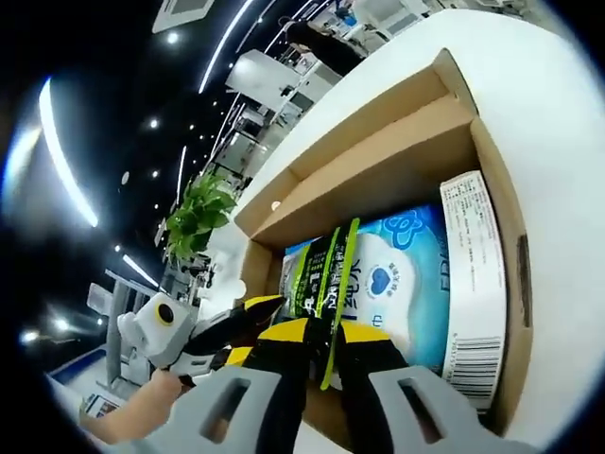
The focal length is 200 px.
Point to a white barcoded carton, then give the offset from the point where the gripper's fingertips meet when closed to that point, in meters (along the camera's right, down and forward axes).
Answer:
(482, 274), offset (0.059, -0.037, -0.065)

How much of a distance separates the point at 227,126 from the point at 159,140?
7.445ft

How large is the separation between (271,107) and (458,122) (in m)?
5.780

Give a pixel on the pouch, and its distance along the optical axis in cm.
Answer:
(326,274), 14.2 cm

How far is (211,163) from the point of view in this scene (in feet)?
15.779

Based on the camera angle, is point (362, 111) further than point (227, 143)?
No

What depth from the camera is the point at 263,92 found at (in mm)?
4188

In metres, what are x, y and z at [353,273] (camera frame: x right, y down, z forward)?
(0.024, 0.029, 0.133)

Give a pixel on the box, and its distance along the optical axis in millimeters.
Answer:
[378, 170], 116 millimeters

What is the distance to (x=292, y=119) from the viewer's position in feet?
14.053

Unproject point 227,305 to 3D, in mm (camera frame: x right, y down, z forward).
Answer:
(-320, 258, 612)

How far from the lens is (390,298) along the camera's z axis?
0.332ft

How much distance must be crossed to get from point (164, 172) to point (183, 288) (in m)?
3.206

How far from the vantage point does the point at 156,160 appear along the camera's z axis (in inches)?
118.61

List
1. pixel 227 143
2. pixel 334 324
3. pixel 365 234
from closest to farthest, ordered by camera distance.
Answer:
pixel 334 324 < pixel 365 234 < pixel 227 143

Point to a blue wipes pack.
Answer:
(397, 284)

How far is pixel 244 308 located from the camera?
0.685 ft

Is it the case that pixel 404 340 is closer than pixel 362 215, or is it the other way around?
pixel 404 340

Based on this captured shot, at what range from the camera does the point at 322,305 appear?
0.130 meters

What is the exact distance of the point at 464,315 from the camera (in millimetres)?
63

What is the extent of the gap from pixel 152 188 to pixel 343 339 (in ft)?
16.969
